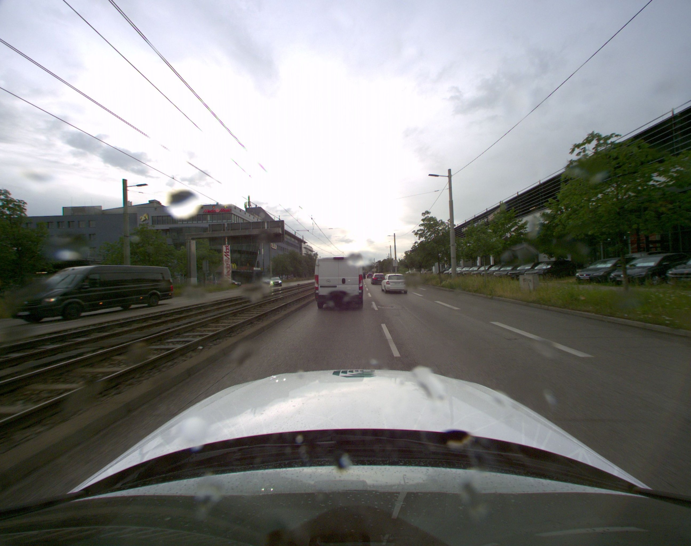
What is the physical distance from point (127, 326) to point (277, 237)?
962 inches

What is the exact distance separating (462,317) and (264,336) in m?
6.41

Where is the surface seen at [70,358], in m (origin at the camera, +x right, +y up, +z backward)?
(-5.49, -1.69, -5.08)

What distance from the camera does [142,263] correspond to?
27582 millimetres

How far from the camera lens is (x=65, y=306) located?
11570 millimetres

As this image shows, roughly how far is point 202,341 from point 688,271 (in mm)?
18860

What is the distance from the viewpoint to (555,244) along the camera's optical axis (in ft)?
75.0

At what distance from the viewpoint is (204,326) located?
27.0 ft

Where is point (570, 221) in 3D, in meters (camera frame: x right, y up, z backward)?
(7.87, 1.77, -9.25)

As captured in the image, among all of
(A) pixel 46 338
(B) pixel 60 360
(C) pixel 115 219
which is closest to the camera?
(B) pixel 60 360

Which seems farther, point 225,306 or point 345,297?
point 225,306

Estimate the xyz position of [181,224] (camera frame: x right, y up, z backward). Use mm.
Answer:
(-44224, 12139, -67545)

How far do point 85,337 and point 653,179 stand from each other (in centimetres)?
1784

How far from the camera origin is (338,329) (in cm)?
713

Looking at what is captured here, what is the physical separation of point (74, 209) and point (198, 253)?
6078 centimetres

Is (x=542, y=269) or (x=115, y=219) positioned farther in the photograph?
(x=115, y=219)

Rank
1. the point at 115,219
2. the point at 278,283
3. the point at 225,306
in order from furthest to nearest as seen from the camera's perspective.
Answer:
1. the point at 115,219
2. the point at 278,283
3. the point at 225,306

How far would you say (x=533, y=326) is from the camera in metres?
7.06

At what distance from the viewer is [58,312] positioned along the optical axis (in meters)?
11.6

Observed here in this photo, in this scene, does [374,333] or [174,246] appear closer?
[374,333]

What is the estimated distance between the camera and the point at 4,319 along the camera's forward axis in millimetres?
13988

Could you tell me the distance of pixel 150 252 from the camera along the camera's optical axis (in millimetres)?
27425

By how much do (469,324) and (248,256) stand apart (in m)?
77.4
